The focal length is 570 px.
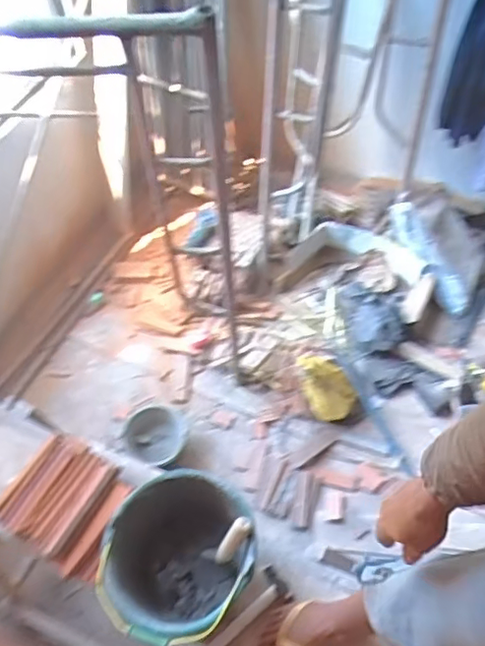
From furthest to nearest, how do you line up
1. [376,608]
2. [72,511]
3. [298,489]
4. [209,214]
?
[209,214], [298,489], [72,511], [376,608]

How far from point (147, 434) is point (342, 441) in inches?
33.25

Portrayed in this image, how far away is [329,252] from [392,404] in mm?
837

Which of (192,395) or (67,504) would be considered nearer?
(67,504)

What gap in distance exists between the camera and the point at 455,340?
8.688 feet

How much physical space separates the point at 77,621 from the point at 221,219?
5.200ft

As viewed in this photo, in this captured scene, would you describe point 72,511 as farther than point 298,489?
No

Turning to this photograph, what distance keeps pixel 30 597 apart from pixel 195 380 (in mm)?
1085

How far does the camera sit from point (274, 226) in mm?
2839

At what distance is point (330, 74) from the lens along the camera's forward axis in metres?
2.239

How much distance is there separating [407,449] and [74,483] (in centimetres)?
150.6

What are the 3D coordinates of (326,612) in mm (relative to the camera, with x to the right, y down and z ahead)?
(170, 588, 1113)

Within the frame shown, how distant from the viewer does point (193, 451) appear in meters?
2.383

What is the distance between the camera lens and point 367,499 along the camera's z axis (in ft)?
7.393

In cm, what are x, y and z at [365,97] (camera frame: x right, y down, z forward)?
(53.4, -97.5, 254.7)

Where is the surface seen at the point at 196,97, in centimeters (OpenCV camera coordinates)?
(-21.3, -102.9, 267.6)

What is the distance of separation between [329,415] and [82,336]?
125.6cm

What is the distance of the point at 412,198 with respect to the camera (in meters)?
2.487

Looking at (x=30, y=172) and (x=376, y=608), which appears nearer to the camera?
(x=376, y=608)

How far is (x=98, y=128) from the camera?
2.552 meters

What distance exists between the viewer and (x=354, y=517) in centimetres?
221.3

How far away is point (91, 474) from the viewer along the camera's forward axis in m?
1.311

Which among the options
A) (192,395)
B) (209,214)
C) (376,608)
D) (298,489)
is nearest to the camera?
(376,608)
